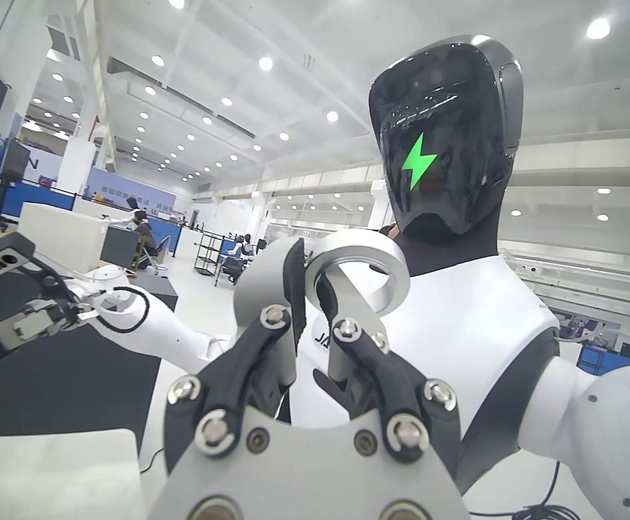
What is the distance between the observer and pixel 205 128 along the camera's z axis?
6.78 m

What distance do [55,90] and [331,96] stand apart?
21.709ft

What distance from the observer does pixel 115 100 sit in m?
6.12

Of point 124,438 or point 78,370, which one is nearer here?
point 124,438

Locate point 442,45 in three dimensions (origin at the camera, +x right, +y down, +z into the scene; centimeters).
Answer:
(12.8, -21.5, 24.4)

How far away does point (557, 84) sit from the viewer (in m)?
3.33

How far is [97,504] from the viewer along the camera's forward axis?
373 mm

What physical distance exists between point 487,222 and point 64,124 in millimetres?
9136

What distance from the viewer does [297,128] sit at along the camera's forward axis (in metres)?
5.94

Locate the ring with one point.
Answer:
(398,278)

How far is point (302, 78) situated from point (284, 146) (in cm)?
235.0

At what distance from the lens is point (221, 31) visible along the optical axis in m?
3.91

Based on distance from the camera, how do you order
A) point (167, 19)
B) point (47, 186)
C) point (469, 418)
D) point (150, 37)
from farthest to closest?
point (47, 186)
point (150, 37)
point (167, 19)
point (469, 418)

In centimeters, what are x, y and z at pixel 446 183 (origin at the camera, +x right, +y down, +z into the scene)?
(15.6, -9.1, 30.0)

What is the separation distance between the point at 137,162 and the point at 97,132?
1115 millimetres

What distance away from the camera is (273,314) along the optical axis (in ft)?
0.28

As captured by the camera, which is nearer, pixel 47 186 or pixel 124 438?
pixel 124 438

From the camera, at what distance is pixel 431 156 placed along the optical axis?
0.30 m
